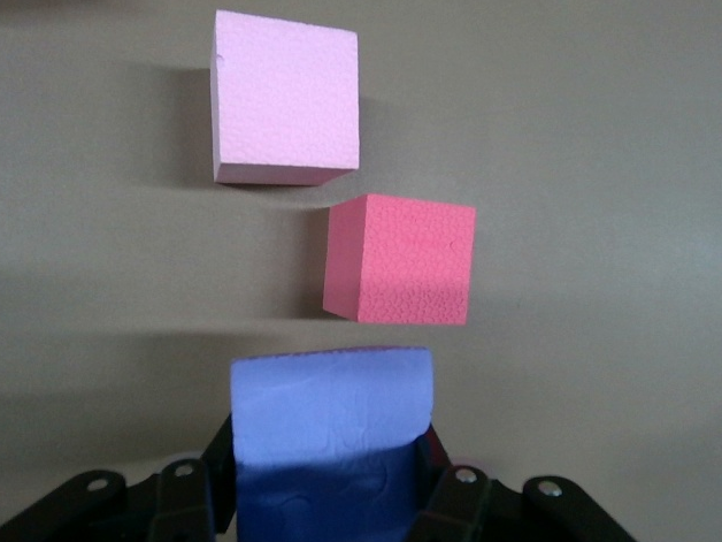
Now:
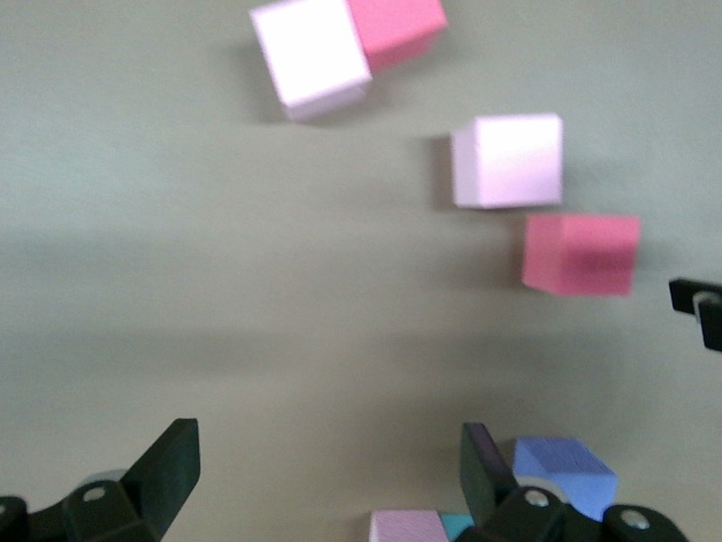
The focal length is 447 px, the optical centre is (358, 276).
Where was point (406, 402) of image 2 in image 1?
hidden
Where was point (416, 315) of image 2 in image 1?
[145, 362]
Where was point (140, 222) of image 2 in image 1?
out of view
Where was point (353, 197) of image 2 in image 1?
[21, 150]
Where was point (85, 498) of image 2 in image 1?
on the gripper
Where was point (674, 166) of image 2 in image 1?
[516, 161]
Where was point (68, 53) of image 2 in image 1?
out of view
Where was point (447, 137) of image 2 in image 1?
[202, 74]
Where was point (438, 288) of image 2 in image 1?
[185, 315]
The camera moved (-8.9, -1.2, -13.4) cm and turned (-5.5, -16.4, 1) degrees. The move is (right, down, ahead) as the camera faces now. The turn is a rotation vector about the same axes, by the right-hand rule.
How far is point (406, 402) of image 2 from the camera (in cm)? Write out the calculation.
In image 1: hidden, so can't triangulate
Depth ≈ 39.6 cm
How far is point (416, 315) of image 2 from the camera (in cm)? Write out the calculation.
In image 1: (145, 362)
Lens distortion: small
Corrected for the turn = (145, 362) rotated by (5.5, 16.4, -1) degrees = (289, 315)
Disparity in x = 289 - 416 = -127 px
Pixels from centre = 289 - 358 = -69 px
Depth = (focal length × move right - pixels from centre × move ahead) / disparity = (447 × (-8.9) - (-69) × (-13.4)) / (-127) = (-3978.3 - 924.6) / (-127) = -4902.9 / (-127) = 38.6 cm
